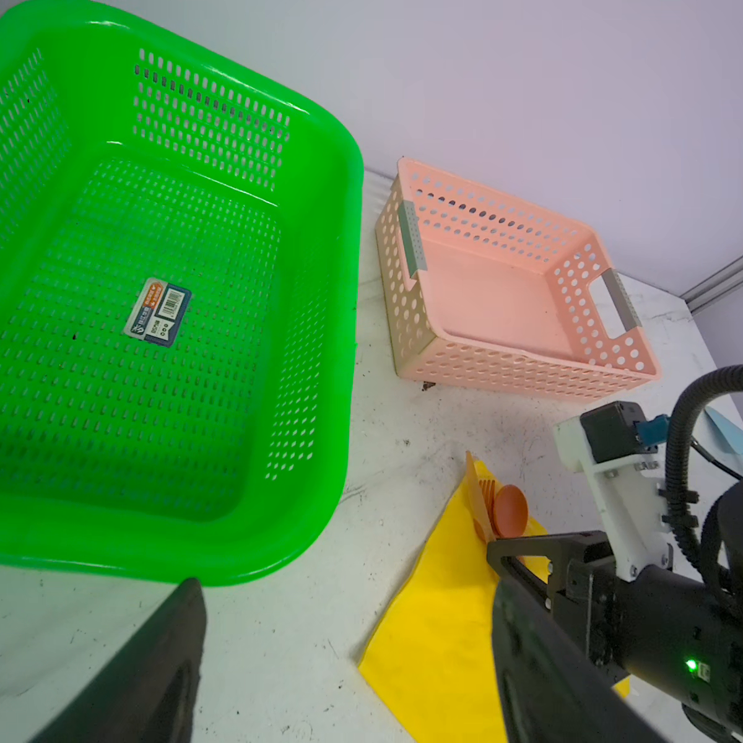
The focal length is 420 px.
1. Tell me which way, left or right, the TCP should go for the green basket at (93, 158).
Hmm, left.
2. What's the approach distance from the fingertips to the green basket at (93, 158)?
Something like 13.8 in.
